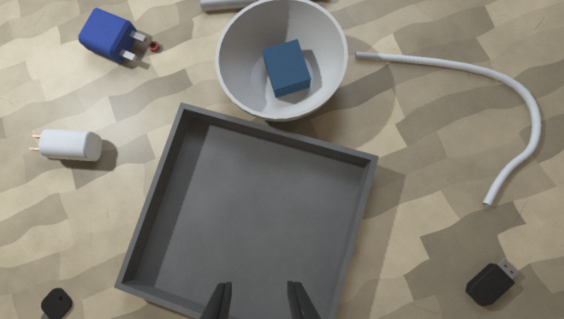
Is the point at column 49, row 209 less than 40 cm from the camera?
yes
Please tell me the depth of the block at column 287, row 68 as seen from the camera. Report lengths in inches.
roughly 11.6 in
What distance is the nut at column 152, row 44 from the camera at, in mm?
roughly 330 mm
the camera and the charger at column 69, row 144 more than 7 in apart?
yes
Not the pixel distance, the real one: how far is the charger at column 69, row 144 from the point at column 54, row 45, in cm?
roughly 13.2 cm
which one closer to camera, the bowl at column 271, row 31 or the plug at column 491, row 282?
the plug
